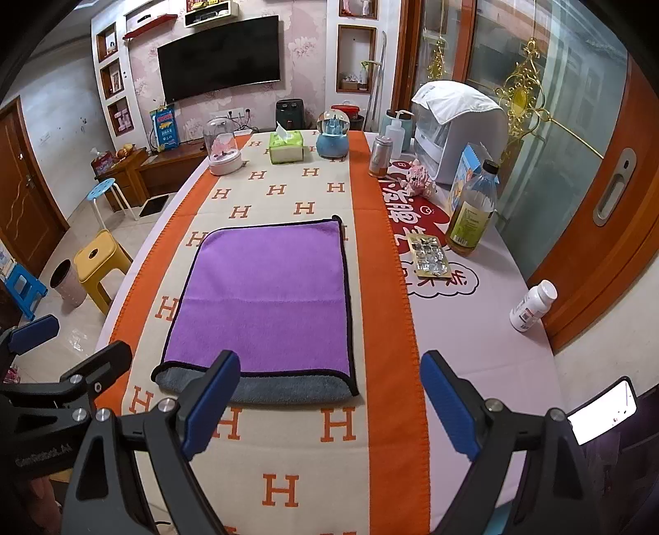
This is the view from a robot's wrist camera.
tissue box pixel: (287, 147)
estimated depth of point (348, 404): 30.1 centimeters
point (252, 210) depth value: 54.2 centimeters
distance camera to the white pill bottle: 31.7 centimeters
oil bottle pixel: (472, 210)
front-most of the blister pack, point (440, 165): the blister pack
